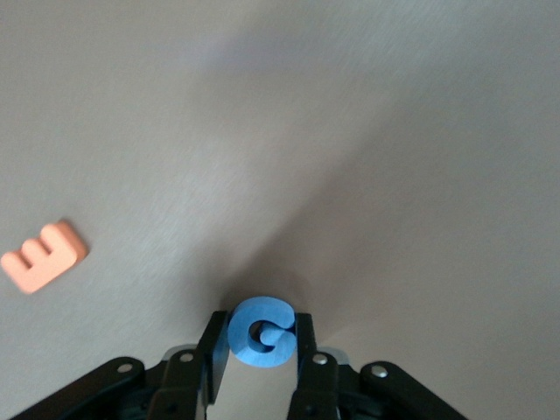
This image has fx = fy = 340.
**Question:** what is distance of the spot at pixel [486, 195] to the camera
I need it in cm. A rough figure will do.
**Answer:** 15 centimetres

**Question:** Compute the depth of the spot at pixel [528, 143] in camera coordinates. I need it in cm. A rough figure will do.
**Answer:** 14 centimetres

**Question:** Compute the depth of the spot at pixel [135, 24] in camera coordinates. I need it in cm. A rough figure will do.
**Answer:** 14 centimetres

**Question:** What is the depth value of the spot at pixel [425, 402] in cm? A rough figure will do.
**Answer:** 10 centimetres

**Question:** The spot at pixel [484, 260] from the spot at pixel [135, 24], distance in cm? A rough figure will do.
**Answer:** 18 centimetres

